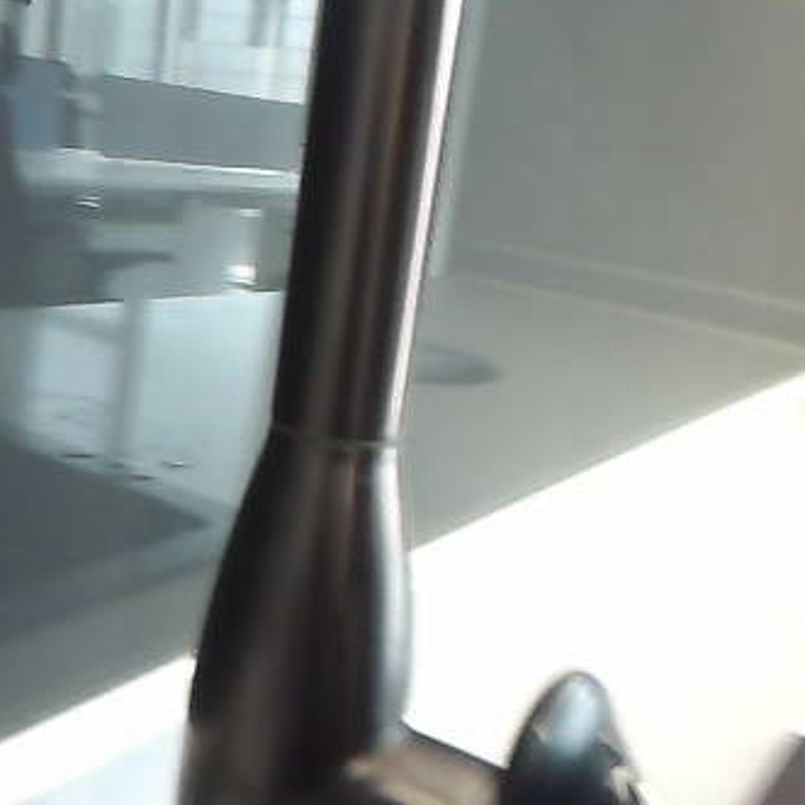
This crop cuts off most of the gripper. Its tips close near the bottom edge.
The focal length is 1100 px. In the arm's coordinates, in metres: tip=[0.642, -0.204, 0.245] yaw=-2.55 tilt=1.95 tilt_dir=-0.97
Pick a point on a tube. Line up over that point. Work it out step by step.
Tube: at (339, 366)
Where the gripper would land: below the image
Gap right in the image ≈ 0.006 m
Gap up in the image ≈ 0.100 m
Image right, in the arm's axes = (cos(yaw), sin(yaw)) = (cos(-2.55), sin(-2.55)) = (-0.830, -0.558)
Image up, in the arm's axes = (-sin(yaw), cos(yaw)) = (0.558, -0.830)
Move = gap right × image right + gap up × image up = 0.006 × (-0.830, -0.558) + 0.100 × (0.558, -0.830) = (0.051, -0.086) m
Goal = tip + move = (0.642, -0.204) + (0.051, -0.086) = (0.693, -0.290) m
Distance to move = √(0.051² + (-0.086)²) = 0.100 m
Lined up already (within 0.02 m)? 0.100 ≥ 0.02, so no
